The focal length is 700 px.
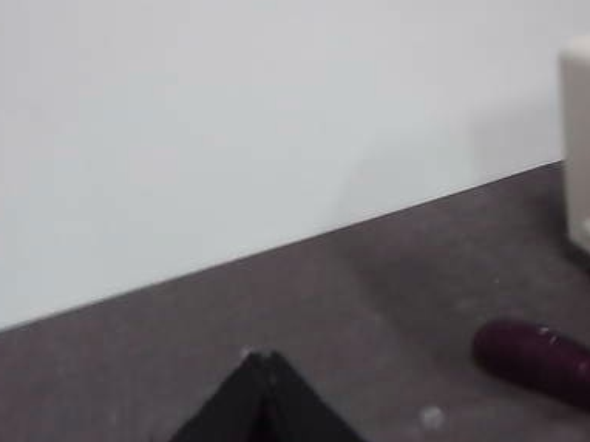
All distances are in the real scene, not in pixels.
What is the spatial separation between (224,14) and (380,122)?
20.7cm

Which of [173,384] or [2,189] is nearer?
[173,384]

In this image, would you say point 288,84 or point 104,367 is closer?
point 104,367

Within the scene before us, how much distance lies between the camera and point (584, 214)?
1.935ft

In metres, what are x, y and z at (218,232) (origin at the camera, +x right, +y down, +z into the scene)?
(-0.086, 0.013, 0.782)

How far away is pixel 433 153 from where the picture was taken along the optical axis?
80.9 centimetres

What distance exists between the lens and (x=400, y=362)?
0.561 meters

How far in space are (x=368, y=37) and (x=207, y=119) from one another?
0.189 m

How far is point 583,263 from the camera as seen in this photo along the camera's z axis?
25.29 inches

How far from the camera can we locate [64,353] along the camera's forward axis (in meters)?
0.680

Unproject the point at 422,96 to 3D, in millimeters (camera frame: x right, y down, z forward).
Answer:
(140, -137, 781)

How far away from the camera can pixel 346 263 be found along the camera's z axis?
73.4 centimetres

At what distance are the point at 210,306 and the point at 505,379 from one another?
0.308 meters

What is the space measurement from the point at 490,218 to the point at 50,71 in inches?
18.78

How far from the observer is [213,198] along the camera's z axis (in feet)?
2.515

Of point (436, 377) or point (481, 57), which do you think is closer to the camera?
point (436, 377)

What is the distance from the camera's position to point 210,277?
0.769m

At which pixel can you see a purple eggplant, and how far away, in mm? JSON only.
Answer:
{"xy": [583, 382], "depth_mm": 460}
